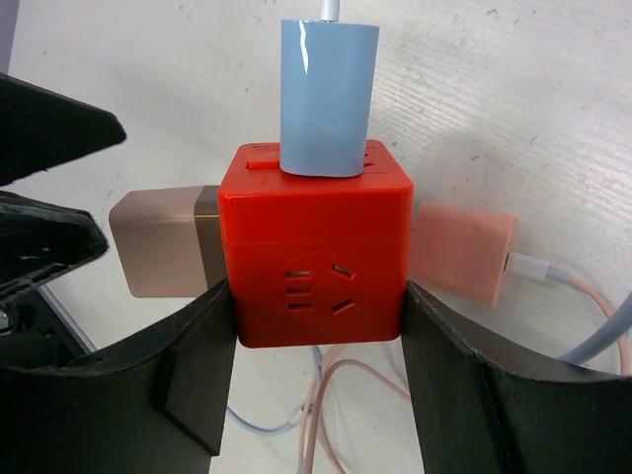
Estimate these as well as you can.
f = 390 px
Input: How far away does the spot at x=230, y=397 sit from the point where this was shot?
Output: Approx. 29 centimeters.
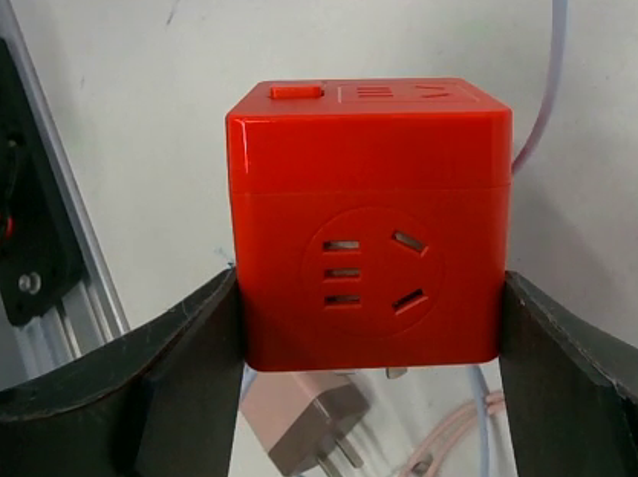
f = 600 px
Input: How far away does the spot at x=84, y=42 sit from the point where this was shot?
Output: Approx. 39 centimeters.
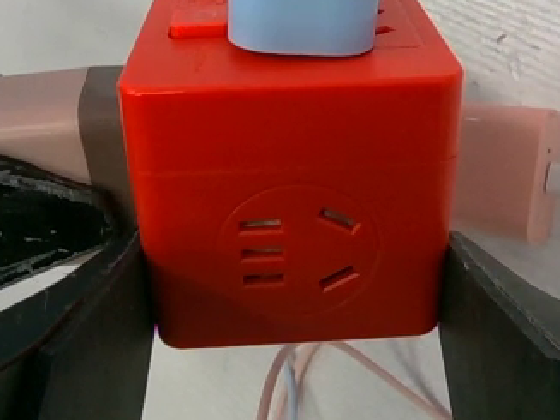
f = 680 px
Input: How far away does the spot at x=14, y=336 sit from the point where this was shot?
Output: Approx. 9 centimeters.
